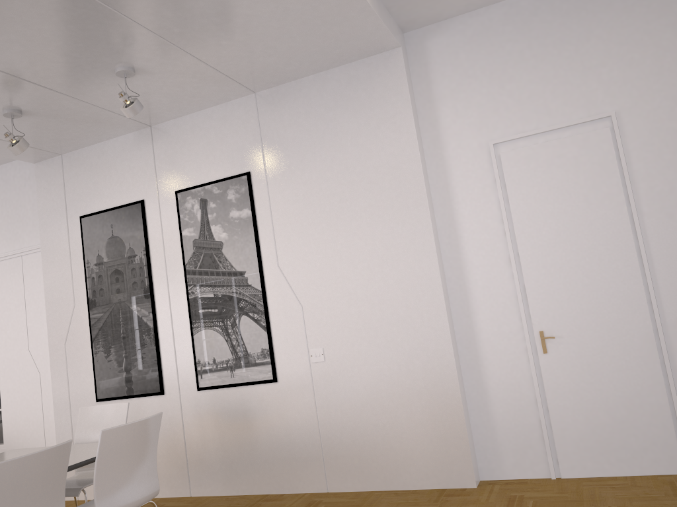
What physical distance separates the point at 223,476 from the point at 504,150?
11.4ft

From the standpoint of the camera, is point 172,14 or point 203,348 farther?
point 203,348

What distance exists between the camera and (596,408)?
4.00 m

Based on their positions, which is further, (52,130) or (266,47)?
(52,130)

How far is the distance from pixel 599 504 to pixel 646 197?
2012mm

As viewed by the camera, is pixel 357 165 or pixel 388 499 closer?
pixel 388 499

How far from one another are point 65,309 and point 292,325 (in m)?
2.46

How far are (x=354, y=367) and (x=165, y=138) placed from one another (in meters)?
2.70

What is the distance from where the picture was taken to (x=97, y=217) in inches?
220

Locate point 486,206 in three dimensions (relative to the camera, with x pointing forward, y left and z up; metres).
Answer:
(4.40, -1.11, 0.26)

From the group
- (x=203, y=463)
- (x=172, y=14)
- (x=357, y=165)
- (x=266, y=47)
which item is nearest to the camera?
(x=172, y=14)

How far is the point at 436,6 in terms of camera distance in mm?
4381

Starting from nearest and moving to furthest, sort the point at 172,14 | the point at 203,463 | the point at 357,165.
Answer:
1. the point at 172,14
2. the point at 357,165
3. the point at 203,463

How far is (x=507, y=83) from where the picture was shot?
440 cm

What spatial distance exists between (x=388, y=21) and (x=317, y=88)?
83 centimetres

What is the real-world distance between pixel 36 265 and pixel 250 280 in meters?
2.70

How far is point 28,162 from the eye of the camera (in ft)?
20.5

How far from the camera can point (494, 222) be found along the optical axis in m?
4.37

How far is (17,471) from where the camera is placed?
8.24 ft

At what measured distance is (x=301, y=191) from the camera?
189 inches

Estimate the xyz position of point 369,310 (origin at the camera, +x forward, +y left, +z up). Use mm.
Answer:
(4517, -237, -535)

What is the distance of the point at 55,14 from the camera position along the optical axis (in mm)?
3468

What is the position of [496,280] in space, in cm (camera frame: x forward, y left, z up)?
(433, -117, -29)
